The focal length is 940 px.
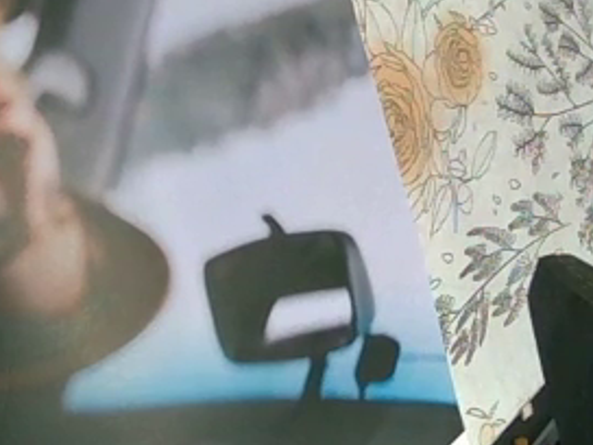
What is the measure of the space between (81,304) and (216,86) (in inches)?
2.28

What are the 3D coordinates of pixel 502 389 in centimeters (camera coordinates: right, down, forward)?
(6.5, 5.2, 30.2)

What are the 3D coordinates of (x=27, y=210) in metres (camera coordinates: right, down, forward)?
(-0.050, -0.002, 0.173)

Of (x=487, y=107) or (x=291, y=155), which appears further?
(x=487, y=107)

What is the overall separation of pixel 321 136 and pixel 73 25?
74 millimetres

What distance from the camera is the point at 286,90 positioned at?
0.223m

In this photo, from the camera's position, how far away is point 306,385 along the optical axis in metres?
0.226

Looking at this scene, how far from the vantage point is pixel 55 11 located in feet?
0.581

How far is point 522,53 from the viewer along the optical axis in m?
0.321

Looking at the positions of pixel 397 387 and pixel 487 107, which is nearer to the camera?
pixel 397 387

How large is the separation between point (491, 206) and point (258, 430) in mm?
123

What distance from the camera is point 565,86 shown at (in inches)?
13.54

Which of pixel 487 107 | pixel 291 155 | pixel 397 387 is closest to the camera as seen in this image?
pixel 291 155

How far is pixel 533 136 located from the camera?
324 millimetres

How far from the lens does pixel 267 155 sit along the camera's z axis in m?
0.218

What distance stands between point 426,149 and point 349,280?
57 mm

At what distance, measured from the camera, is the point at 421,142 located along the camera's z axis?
274 millimetres

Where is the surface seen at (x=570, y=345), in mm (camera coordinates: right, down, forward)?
(38, 17, 134)

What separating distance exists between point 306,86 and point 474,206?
0.088 meters

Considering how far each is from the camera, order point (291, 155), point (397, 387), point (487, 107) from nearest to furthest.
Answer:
point (291, 155) < point (397, 387) < point (487, 107)

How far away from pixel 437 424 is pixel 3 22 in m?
0.160

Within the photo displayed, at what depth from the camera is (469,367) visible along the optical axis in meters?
0.288

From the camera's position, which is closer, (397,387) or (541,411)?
(397,387)
